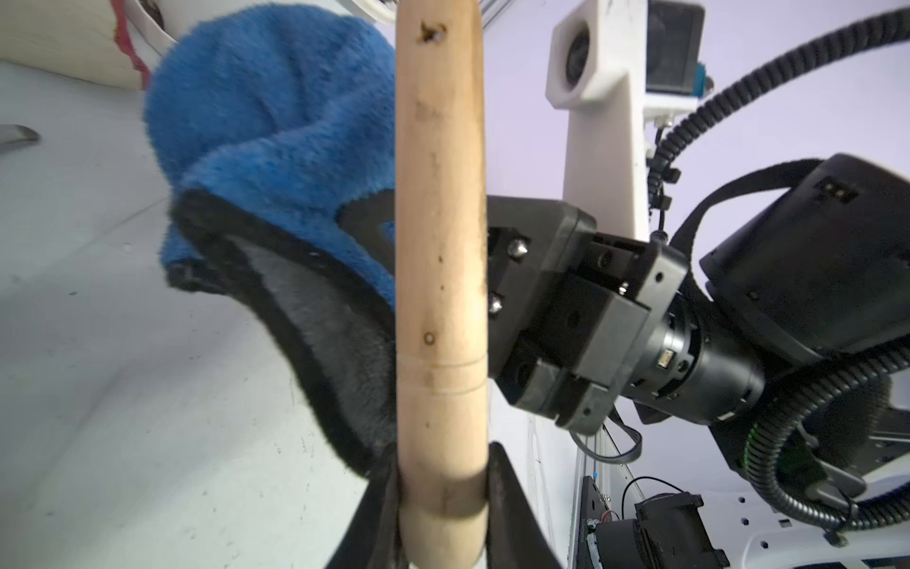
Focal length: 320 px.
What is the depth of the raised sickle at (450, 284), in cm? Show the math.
Real span ≈ 2.1 cm
Edge pixels: (396, 284), (486, 284)
Span in the image = 486 − 396 = 90 px
Depth = focal length × real span / span in the image = 320 × 2.1 / 90 = 7.5 cm
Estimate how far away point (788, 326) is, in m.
0.12
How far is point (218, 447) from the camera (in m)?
0.17
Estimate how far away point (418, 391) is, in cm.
7.3
